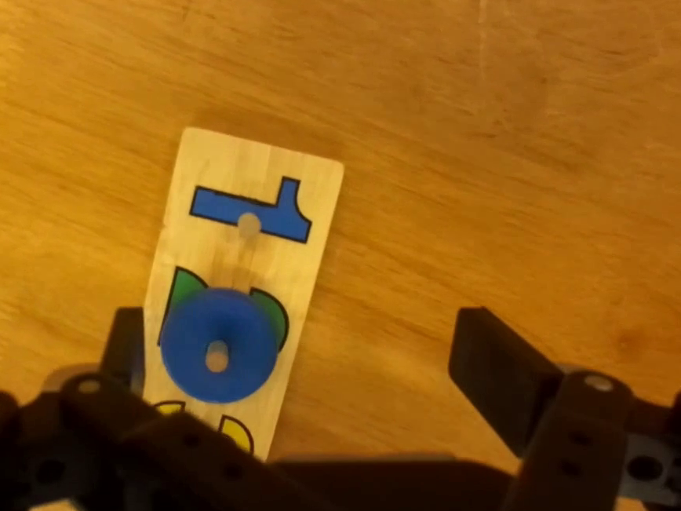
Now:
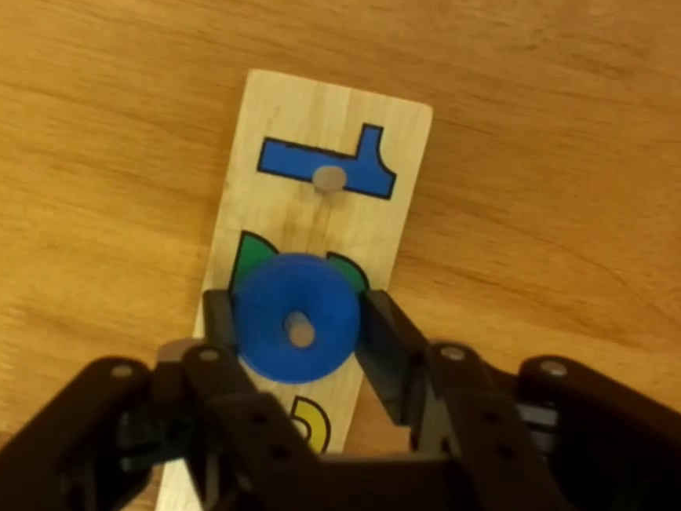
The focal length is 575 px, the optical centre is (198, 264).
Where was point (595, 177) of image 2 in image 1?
[537, 257]
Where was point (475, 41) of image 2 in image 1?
[442, 125]
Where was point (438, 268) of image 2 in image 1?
[388, 318]
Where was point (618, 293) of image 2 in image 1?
hidden
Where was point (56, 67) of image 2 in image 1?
[73, 101]
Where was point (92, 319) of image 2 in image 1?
[77, 324]
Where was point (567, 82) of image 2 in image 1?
[519, 169]
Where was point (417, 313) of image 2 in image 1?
[367, 357]
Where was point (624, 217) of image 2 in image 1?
[559, 295]
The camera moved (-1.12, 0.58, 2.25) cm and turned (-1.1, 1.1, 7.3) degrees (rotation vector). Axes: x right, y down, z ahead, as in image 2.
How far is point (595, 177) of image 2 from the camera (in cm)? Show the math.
In image 1: (537, 257)
Lens distortion: small
Corrected for the turn = (537, 257) rotated by (1.1, -1.1, -7.3) degrees = (518, 204)
Shift in x = 518 - 595 = -77 px
Pixels from centre = 518 - 198 = 320 px
Depth = (focal length * move right - pixels from centre * move ahead) / shift = (575 * (-1.12) - 320 * 2.25) / (-77) = (-644 - 720) / (-77) = -1364 / (-77) = 17.7 cm
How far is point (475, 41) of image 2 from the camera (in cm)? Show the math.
In image 1: (442, 125)
Lens distortion: small
Corrected for the turn = (442, 125) rotated by (1.1, -1.1, -7.3) degrees = (410, 85)
Shift in x = 410 - 475 = -65 px
Pixels from centre = 410 - 198 = 212 px
Depth = (focal length * move right - pixels from centre * move ahead) / shift = (575 * (-1.12) - 212 * 2.25) / (-65) = (-644 - 477) / (-65) = -1121 / (-65) = 17.2 cm
